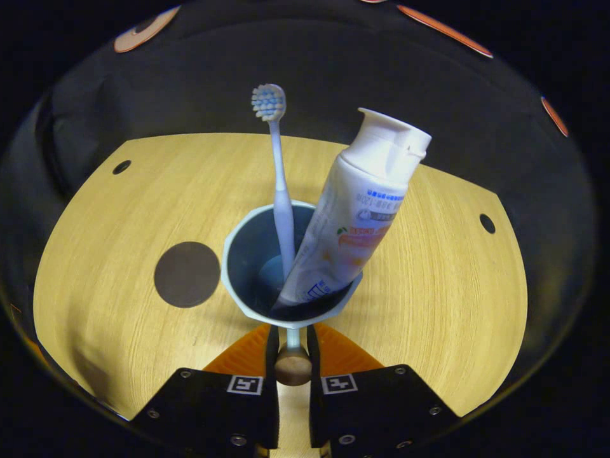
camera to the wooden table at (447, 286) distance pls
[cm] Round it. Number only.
24
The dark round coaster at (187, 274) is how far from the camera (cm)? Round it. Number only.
22
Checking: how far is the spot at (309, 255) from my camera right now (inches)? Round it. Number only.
4
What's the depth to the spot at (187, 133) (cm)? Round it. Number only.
40
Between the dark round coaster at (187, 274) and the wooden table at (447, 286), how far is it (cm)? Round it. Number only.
37
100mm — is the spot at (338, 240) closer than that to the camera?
Yes
